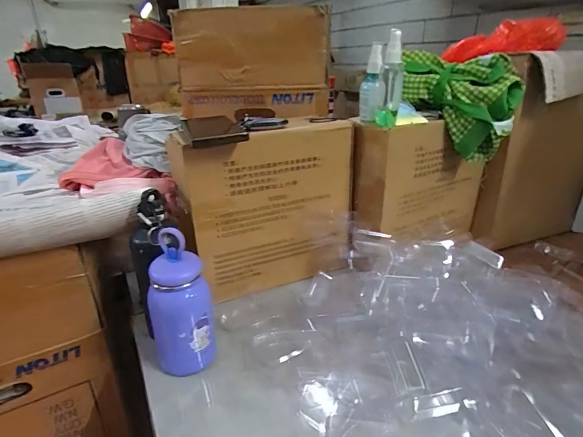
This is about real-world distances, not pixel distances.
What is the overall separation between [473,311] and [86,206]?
526 mm

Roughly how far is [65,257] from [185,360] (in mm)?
227

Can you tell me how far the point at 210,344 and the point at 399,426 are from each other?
0.25 meters

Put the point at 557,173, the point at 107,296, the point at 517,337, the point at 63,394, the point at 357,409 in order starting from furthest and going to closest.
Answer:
the point at 107,296 → the point at 557,173 → the point at 63,394 → the point at 517,337 → the point at 357,409

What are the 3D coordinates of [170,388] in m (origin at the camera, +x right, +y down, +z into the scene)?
(-0.152, 0.213, 0.452)

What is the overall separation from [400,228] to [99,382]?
1.913ft

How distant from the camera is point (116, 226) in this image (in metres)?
0.49

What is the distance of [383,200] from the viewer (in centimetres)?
59.8

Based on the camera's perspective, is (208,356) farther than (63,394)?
No

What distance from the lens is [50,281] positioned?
508 millimetres

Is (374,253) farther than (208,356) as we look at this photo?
Yes

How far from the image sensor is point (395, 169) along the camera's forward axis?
1.944ft

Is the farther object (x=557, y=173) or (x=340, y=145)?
(x=557, y=173)

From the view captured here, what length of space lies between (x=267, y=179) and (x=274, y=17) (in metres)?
0.39

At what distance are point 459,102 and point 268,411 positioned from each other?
1.801 ft

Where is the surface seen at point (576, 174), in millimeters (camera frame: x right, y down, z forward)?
(651, -100, 826)

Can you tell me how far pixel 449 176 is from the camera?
68.5 cm

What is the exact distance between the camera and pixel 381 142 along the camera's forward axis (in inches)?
22.71

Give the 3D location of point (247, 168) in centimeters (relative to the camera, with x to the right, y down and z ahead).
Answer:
(-6.6, -7.5, 54.6)

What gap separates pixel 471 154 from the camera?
0.62 m

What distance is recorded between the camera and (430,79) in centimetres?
63.0

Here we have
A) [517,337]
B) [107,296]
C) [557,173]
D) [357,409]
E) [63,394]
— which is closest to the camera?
[357,409]

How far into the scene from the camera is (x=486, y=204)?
0.75m
